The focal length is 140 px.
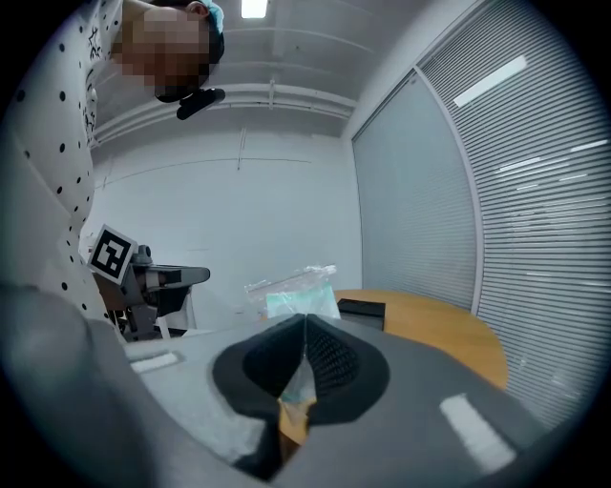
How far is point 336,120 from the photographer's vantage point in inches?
56.63

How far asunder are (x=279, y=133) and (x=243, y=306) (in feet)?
7.181

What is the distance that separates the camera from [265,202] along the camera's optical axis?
1.560 m

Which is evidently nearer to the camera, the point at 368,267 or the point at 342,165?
the point at 368,267

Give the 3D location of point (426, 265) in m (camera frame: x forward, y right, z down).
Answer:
(0.696, 0.701, 0.130)

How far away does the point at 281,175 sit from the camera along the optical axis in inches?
63.27

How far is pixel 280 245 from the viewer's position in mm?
1588

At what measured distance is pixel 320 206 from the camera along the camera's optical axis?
1.703m

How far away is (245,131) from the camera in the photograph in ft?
4.941

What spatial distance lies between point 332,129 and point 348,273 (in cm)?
182.3

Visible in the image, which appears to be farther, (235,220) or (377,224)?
(235,220)

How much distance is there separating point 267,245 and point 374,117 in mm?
1584

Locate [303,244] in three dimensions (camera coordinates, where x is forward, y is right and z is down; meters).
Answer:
(1.645, -0.037, 0.015)

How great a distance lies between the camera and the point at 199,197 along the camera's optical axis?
4.505 feet

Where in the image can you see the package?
[297,289]

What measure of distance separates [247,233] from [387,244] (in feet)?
4.434

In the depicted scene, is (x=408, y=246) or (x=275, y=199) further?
(x=275, y=199)

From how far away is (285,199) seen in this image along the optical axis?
5.290 ft
